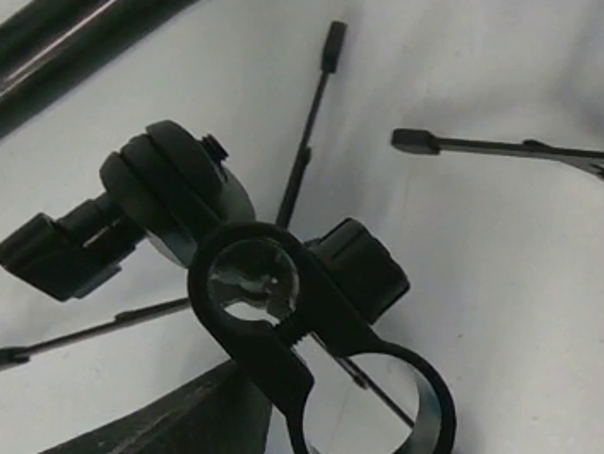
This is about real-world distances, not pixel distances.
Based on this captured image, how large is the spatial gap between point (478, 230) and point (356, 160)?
0.065m

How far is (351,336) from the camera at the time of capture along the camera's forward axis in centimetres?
14.1

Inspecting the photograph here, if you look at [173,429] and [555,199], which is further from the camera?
[555,199]

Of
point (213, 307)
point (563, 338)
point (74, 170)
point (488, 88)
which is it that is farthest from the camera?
point (74, 170)

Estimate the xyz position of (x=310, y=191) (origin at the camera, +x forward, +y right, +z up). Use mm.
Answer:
(350, 6, 16)

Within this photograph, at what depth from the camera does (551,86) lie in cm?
33.9

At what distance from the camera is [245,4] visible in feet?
1.204

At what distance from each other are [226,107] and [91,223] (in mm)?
217

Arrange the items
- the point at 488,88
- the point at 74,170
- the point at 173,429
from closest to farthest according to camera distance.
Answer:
the point at 173,429, the point at 488,88, the point at 74,170

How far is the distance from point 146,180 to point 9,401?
0.813 feet

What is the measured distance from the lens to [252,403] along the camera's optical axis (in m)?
0.143

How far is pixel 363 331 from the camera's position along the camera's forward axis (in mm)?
141

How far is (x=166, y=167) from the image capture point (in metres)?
0.149

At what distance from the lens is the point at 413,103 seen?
34.8cm

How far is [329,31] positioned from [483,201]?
0.107m

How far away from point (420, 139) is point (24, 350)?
0.652 feet

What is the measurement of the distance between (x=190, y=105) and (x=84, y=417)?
0.148 metres

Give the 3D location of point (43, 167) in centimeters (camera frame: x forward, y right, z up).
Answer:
(37.1, -11.3, 2.6)

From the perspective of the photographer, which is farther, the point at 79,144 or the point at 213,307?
the point at 79,144

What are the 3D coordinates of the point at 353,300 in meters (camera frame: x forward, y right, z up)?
(0.143, 0.010, -0.014)

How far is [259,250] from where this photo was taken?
0.444ft

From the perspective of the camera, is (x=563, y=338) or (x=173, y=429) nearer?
(x=173, y=429)

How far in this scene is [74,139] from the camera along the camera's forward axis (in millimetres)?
370
